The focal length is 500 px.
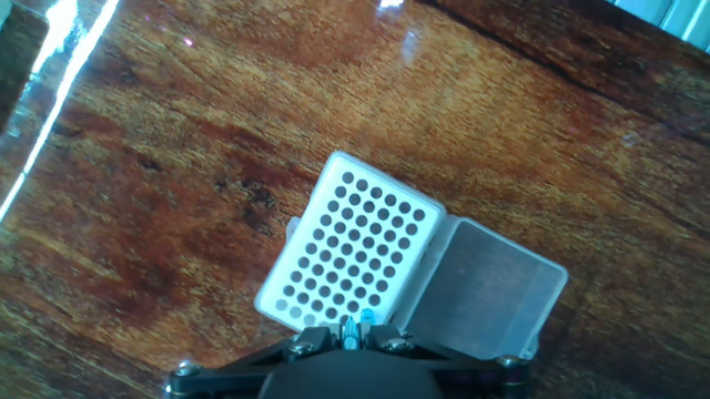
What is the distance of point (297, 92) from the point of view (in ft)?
1.262

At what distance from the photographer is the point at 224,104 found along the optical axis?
1.266 ft

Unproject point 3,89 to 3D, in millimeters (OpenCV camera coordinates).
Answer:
(-275, -82, 389)

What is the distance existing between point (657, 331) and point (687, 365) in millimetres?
34

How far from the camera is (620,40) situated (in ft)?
1.243

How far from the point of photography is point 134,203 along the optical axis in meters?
0.389

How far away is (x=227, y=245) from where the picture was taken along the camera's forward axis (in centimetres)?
38.7

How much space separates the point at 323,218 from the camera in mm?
330

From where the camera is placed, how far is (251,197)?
0.387 metres

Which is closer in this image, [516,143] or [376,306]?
[376,306]

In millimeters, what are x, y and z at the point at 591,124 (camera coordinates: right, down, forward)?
(176, -53, 380)

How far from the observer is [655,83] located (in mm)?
379

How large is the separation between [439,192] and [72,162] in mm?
284

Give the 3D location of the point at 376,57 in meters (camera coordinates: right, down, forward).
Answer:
(0.014, -0.105, 0.383)

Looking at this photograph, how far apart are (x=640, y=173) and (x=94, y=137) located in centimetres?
41.7

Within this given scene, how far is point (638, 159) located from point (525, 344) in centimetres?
16.3

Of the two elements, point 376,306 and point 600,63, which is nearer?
point 376,306

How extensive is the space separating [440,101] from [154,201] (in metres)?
0.233

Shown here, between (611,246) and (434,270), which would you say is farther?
(611,246)

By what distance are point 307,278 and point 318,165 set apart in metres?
0.095

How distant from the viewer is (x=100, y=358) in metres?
0.391
